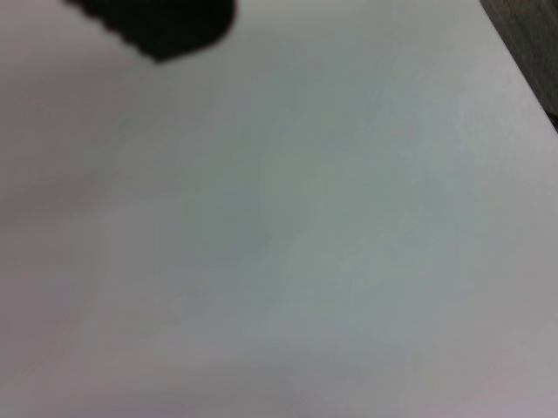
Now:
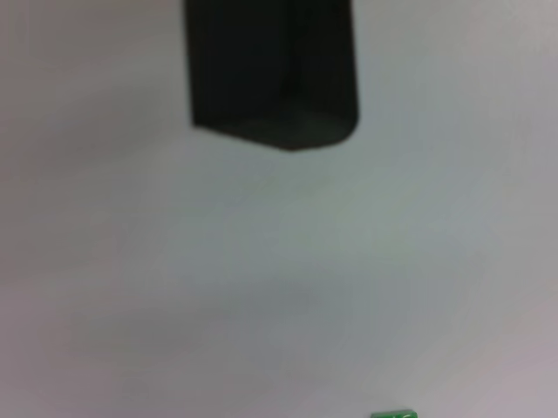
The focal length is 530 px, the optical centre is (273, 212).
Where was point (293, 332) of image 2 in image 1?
[246, 377]
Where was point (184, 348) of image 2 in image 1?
[132, 397]
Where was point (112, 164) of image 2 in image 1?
[67, 210]
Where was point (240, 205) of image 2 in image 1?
[195, 249]
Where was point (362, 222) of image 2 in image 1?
[315, 265]
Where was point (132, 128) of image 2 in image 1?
[90, 176]
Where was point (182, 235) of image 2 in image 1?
[136, 280]
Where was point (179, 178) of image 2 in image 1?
[135, 224]
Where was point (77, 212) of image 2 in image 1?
[28, 258]
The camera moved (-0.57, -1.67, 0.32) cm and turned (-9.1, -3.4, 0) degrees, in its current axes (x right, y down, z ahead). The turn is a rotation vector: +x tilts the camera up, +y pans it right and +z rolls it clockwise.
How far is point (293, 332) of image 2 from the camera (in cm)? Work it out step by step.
Same point in image 1: (246, 377)
Lens distortion: small
Corrected for the turn = (246, 377) rotated by (9.1, 3.4, 0) degrees = (278, 288)
Disparity in y = 288 - 332 = -44 px
Pixels from centre = 288 - 212 = 76 px
Depth = (focal length × move down - pixels from centre × move ahead) / disparity = (530 × (-1.67) - 76 × 0.32) / (-44) = (-885.1 - 24.32) / (-44) = -909.42 / (-44) = 20.7 cm
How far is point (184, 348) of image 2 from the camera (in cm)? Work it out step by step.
Same point in image 1: (132, 397)
Lens distortion: small
Corrected for the turn = (132, 397) rotated by (9.1, 3.4, 0) degrees = (170, 305)
Disparity in y = 305 - 348 = -43 px
Pixels from centre = 305 - 212 = 93 px
Depth = (focal length × move down - pixels from centre × move ahead) / disparity = (530 × (-1.67) - 93 × 0.32) / (-43) = (-885.1 - 29.76) / (-43) = -914.86 / (-43) = 21.3 cm
